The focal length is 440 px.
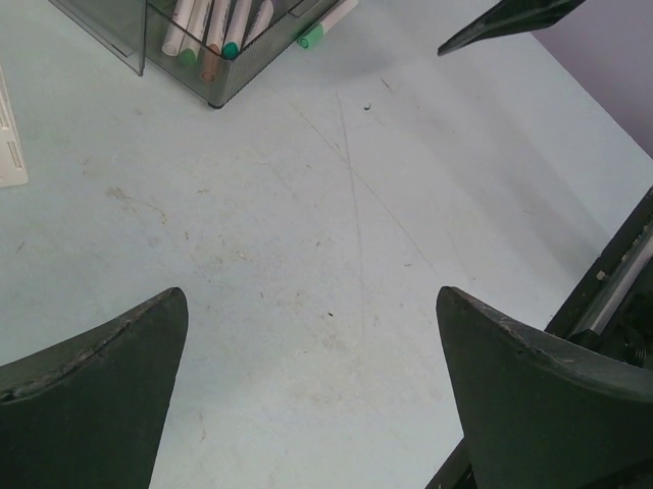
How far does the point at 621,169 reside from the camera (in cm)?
54.6

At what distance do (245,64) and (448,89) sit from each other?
24.6 centimetres

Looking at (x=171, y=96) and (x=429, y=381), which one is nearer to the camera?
(x=429, y=381)

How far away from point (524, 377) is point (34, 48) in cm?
36.6

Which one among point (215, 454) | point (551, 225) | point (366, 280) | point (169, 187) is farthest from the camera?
point (551, 225)

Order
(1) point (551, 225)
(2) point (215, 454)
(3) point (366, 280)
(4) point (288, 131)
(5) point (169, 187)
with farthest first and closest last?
(1) point (551, 225) > (4) point (288, 131) > (3) point (366, 280) > (5) point (169, 187) > (2) point (215, 454)

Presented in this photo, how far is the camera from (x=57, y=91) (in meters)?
0.294

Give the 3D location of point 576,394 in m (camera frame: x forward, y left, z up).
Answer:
(0.071, -0.040, -0.024)

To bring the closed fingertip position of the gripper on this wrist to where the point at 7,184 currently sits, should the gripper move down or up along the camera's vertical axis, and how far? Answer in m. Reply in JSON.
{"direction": "up", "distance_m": 0.054}

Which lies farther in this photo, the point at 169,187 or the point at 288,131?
the point at 288,131

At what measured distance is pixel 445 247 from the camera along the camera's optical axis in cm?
37.2

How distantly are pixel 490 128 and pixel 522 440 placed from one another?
439 mm

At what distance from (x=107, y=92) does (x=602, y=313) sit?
1.493 feet

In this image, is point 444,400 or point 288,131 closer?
point 444,400

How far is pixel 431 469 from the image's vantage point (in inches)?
11.06

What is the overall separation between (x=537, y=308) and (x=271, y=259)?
0.238 metres

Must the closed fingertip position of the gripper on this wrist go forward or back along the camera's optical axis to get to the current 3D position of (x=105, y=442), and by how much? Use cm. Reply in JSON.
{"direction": "back", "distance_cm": 5.7}

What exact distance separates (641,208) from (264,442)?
532mm

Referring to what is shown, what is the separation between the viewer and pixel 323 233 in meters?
0.329

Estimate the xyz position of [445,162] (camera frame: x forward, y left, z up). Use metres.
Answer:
(0.420, -0.113, 0.078)

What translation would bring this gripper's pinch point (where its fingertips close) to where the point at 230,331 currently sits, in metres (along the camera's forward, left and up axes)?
(0.119, 0.054, -0.036)

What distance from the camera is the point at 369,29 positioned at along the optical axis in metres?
0.471

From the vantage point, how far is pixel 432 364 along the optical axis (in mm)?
316

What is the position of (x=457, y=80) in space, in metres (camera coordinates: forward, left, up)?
(0.491, -0.145, 0.182)

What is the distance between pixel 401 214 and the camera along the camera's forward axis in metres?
0.369

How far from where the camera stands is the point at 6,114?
21.0 centimetres

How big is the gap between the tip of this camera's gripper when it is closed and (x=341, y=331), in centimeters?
15.6
